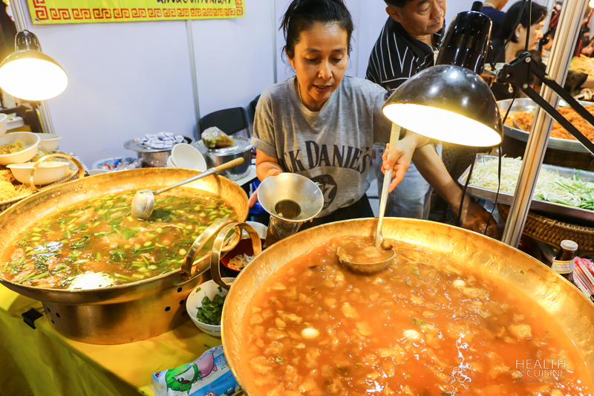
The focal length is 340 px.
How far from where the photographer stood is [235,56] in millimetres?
6090

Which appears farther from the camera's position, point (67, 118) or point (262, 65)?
point (262, 65)

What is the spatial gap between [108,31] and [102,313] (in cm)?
408

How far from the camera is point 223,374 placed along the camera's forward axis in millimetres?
1174

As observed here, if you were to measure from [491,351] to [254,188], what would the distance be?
3.16 metres

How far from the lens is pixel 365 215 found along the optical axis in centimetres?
267

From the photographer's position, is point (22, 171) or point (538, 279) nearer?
point (538, 279)

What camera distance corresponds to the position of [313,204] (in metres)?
1.66

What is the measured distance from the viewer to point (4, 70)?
178 centimetres

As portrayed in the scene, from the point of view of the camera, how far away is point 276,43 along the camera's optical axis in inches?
272

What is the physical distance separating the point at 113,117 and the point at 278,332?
4345 mm

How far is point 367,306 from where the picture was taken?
132 cm

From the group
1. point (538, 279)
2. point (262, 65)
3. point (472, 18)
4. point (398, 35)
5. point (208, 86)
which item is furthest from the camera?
point (262, 65)

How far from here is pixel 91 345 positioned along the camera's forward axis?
1.47m

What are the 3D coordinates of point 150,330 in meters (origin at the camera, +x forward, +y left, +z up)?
(1.46, 0.64, -0.58)

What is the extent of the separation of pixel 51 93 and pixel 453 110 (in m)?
2.23

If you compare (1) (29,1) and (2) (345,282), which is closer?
(2) (345,282)

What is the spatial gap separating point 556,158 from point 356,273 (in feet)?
7.62

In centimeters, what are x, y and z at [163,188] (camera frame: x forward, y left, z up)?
(229, 91, 7)

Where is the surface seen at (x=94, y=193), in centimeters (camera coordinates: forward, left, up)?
(231, 139, 3)

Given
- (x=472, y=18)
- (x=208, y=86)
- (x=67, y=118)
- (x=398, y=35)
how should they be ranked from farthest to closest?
(x=208, y=86)
(x=67, y=118)
(x=398, y=35)
(x=472, y=18)

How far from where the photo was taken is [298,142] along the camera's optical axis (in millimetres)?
2342

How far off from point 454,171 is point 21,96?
4036 millimetres
